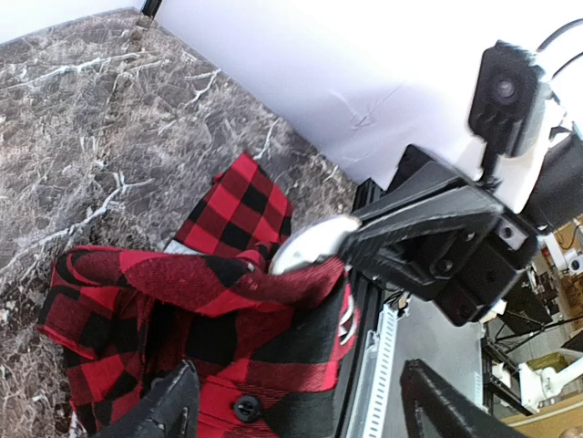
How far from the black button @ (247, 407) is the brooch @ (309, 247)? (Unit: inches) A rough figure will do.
3
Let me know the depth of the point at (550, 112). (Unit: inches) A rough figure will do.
4
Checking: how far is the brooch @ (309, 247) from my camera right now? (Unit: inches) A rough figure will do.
4
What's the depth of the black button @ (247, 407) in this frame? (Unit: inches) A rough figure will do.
5
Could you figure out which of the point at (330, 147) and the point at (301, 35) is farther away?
point at (330, 147)
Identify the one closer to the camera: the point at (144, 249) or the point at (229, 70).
point at (144, 249)
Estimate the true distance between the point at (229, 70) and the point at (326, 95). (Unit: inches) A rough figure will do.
10
